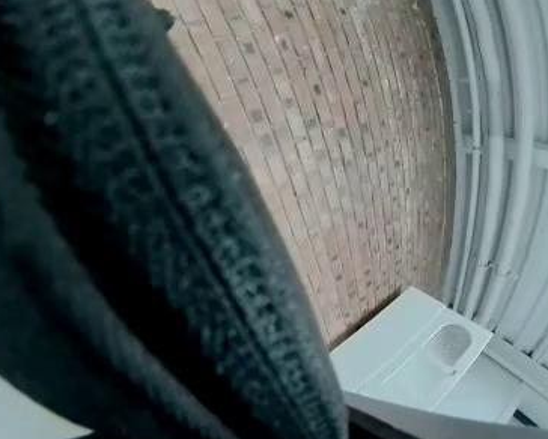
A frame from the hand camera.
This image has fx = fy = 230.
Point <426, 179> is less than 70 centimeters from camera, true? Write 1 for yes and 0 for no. 0
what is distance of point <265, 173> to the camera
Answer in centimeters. Roughly 74.7 centimeters.
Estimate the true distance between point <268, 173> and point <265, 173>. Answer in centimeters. About 1.0 centimeters apart.
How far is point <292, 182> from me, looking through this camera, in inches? 31.3 inches from the camera.
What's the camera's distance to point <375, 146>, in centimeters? 93.1 centimeters from the camera.
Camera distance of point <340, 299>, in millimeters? It's about 1060 millimeters away.
